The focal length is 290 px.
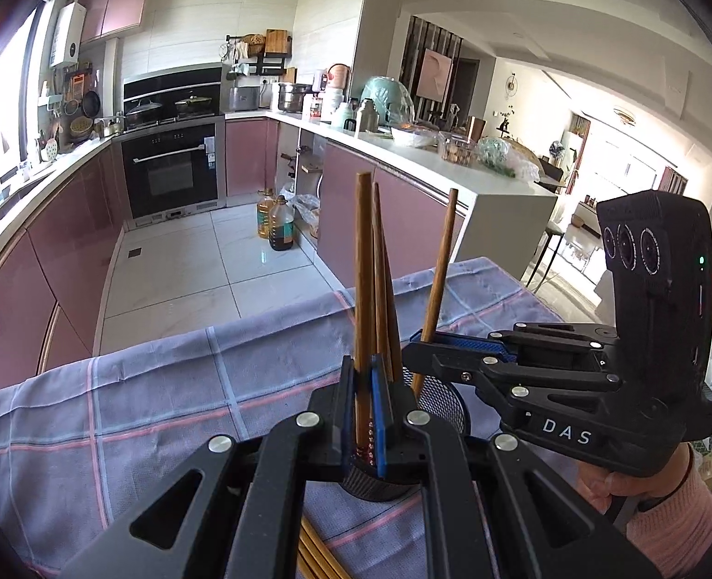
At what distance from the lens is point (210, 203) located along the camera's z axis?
2029 mm

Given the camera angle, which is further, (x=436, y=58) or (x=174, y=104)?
(x=436, y=58)

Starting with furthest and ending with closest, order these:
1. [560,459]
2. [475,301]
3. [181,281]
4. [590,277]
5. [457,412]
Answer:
[590,277]
[181,281]
[475,301]
[560,459]
[457,412]

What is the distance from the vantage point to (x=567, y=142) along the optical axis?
453.8 centimetres

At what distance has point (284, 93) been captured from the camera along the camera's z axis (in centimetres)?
160.8

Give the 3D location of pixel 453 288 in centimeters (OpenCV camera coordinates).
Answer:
(15.3, -0.2, 42.8)

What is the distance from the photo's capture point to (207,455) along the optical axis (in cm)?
6.0

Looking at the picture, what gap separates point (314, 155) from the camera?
1.45 meters

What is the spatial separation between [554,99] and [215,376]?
669.1 cm

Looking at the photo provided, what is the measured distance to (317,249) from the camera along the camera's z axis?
155.5cm

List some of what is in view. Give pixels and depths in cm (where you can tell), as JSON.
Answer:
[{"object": "pink sleeve", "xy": [681, 525]}, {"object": "checked purple-blue cloth", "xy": [150, 408], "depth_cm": 20.8}, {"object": "brown chopstick", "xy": [363, 278]}, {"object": "black mesh cup", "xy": [439, 399]}]

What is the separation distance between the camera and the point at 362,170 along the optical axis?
3.263 ft

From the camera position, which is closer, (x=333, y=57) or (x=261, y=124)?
(x=333, y=57)

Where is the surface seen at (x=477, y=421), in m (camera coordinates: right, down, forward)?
(0.126, 0.138, 0.254)

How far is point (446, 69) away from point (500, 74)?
1211mm

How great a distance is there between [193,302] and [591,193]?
19.580 ft

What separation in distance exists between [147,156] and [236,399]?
2.15 meters

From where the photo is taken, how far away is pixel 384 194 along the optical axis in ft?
2.97
